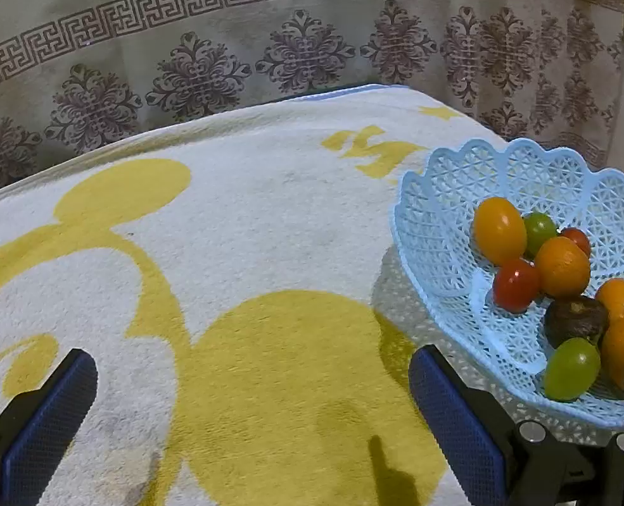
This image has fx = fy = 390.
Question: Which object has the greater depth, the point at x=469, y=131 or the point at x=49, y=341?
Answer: The point at x=469, y=131.

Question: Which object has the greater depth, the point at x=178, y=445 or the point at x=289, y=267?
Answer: The point at x=289, y=267.

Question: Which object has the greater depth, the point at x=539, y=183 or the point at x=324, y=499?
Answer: The point at x=539, y=183.

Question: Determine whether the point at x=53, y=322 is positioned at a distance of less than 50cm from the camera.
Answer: Yes.

